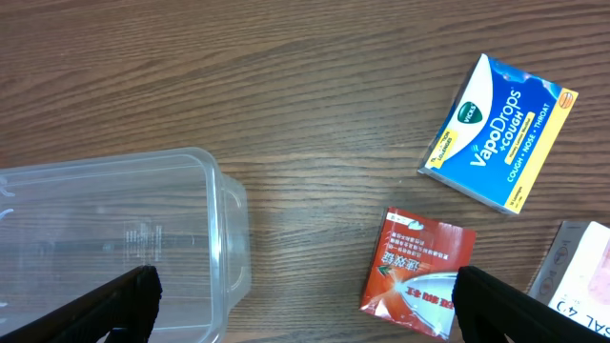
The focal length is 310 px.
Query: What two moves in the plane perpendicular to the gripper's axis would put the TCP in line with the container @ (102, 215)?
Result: Left: 21.1 centimetres, down: 10.6 centimetres.
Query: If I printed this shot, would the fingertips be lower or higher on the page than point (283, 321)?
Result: Higher.
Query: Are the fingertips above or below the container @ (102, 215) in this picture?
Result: Below.
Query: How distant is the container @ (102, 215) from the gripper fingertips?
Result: 30.8 centimetres.
